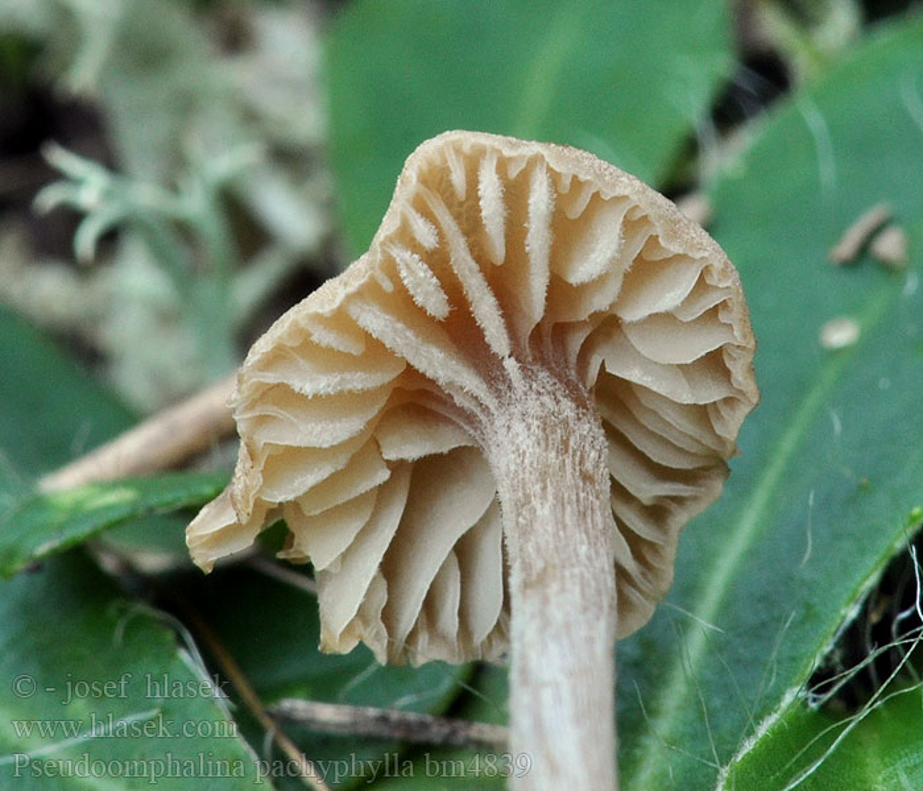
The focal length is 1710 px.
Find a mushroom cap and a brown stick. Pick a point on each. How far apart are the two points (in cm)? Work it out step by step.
Mushroom cap: at (445, 373), depth ≈ 4.8 cm
Brown stick: at (388, 724), depth ≈ 5.4 cm
Offset across the image ≈ 1.1 cm
Depth offset = 5.4 - 4.8 = 0.6 cm
Distance = √(offset across the image² + depth offset²) = √(1.1² + 0.6²) = 1.3 cm
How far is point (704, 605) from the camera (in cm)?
5.4
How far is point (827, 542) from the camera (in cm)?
5.4
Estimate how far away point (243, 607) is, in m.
0.058
